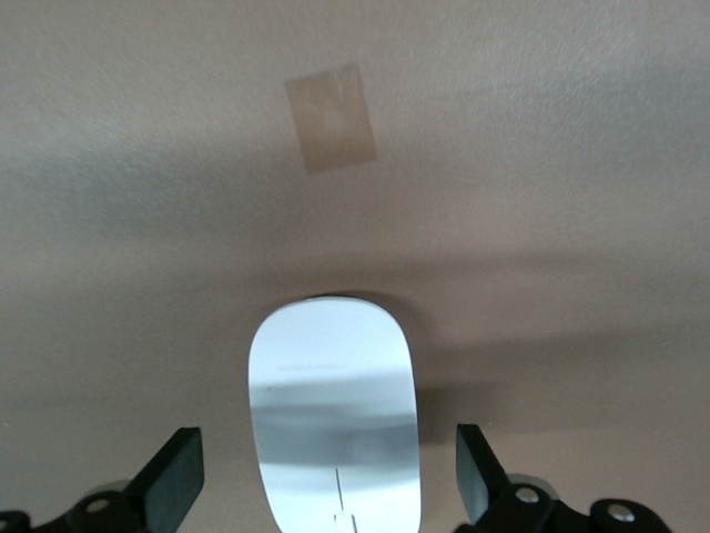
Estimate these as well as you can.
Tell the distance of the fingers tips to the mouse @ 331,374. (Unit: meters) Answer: I estimate 0.025 meters.
